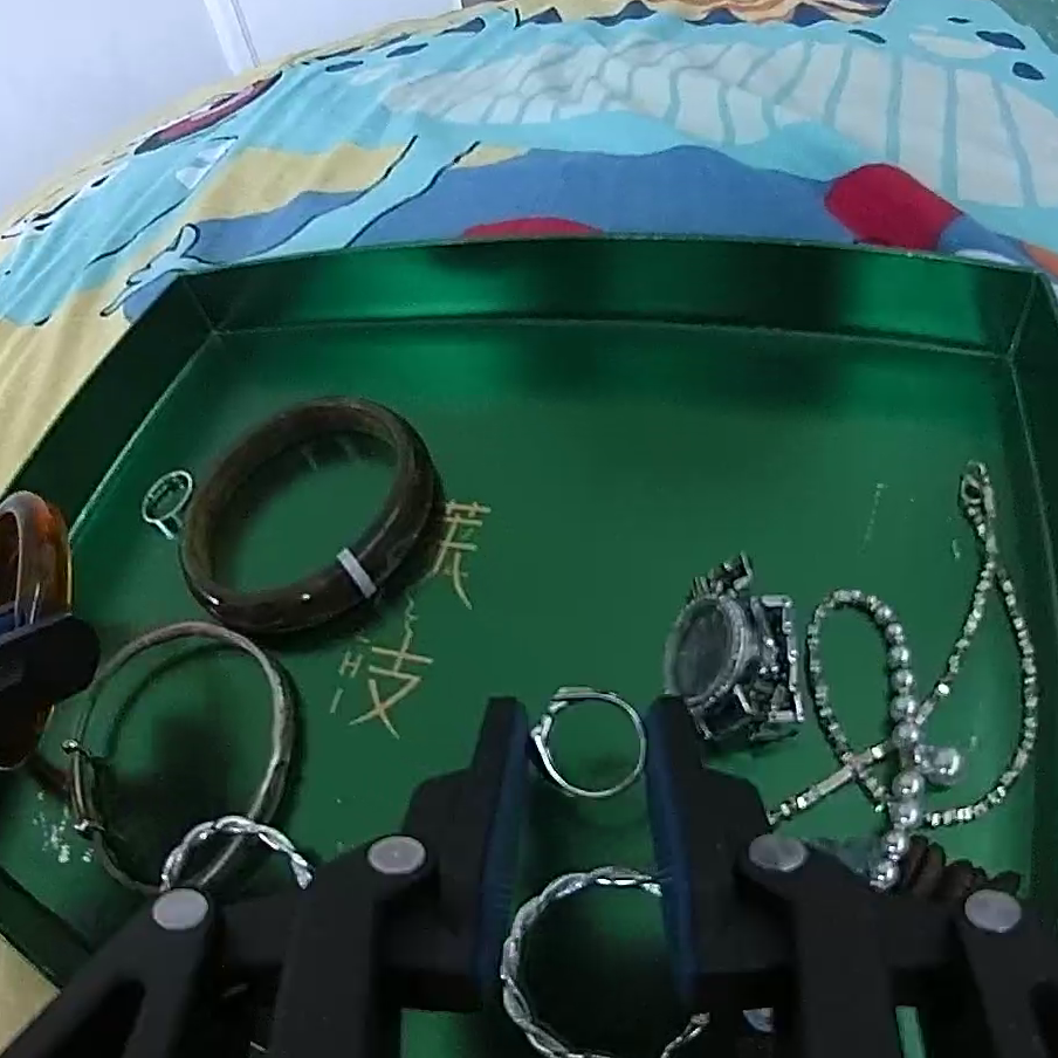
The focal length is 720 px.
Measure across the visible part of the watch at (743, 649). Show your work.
Physical span ~ 2.6 cm
Edges: (664, 657), (795, 644)
Apparent span = sqrt((795 - 664)**2 + (657 - 644)**2) = 132 px
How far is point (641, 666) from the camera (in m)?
0.147
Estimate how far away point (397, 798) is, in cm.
13.6
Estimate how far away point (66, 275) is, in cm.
37.1
